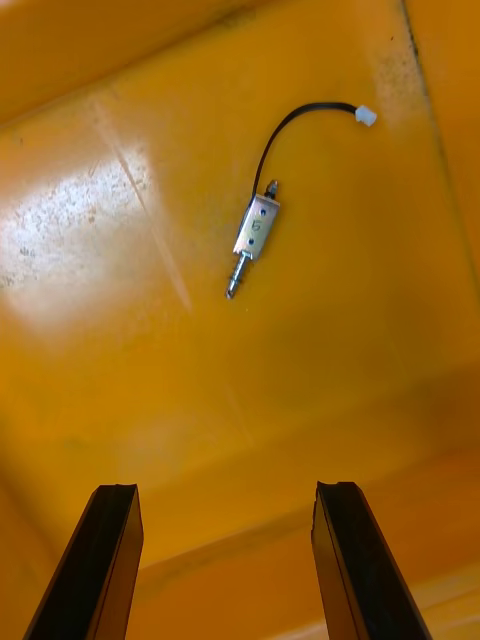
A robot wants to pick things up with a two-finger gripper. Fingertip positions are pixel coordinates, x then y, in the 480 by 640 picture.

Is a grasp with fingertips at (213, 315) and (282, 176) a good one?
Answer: Yes

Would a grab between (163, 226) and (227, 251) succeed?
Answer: No

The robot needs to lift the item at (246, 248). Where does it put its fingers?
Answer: [[213, 236], [277, 259]]

